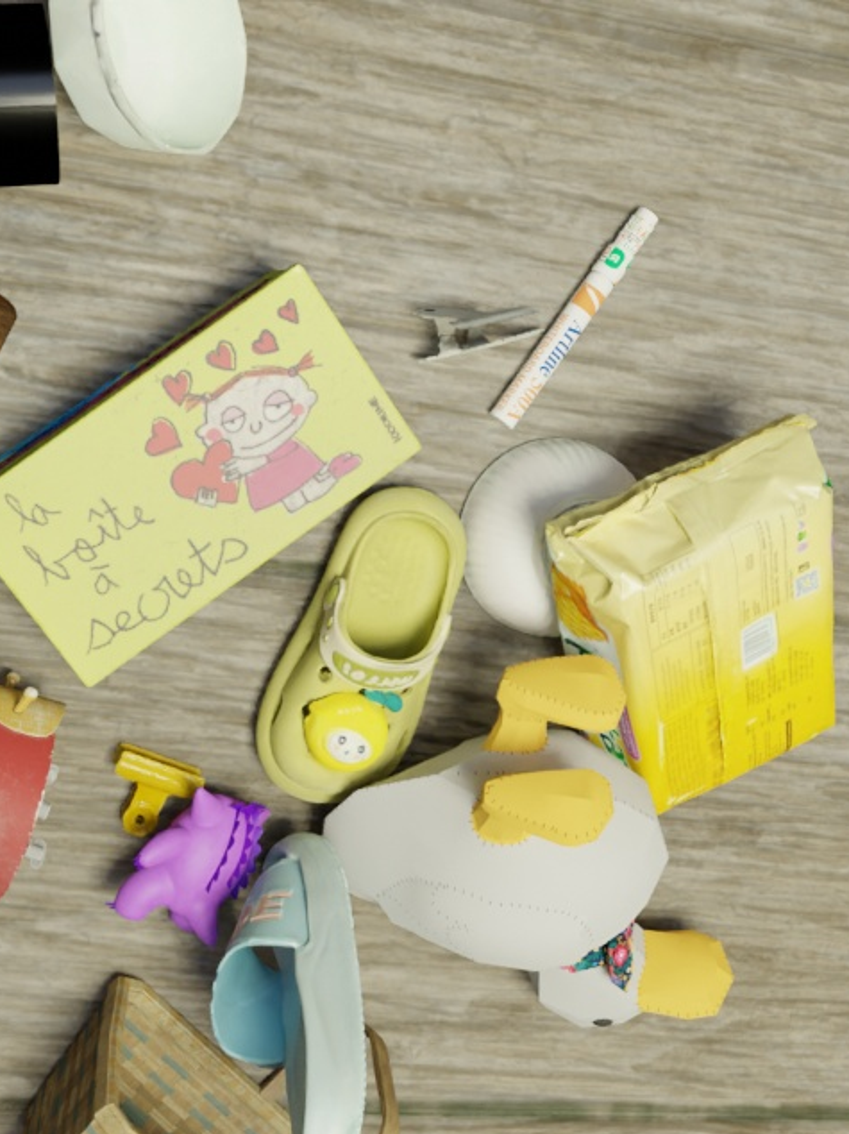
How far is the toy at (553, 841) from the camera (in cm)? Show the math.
Endpoints: (543, 657), (682, 1019)
Actual size ~ 22.1 cm
Size in pixels = sqrt((682 - 543)**2 + (1019 - 657)**2) = 388 px
Focal length ~ 1640 px
Depth = focal length * actual size / size in pixels = 1640 * 22.1 / 388 = 93.4 cm
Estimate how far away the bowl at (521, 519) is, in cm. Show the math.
Endpoints: (585, 441), (495, 620)
Actual size ~ 11.5 cm
Size in pixels = sqrt((585 - 495)**2 + (620 - 441)**2) = 200 px
Depth = focal length * actual size / size in pixels = 1640 * 11.5 / 200 = 94.3 cm
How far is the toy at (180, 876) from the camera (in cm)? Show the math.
Endpoints: (204, 786), (134, 920)
Actual size ~ 8.5 cm
Size in pixels = sqrt((204 - 134)**2 + (920 - 786)**2) = 151 px
Depth = focal length * actual size / size in pixels = 1640 * 8.5 / 151 = 92.3 cm
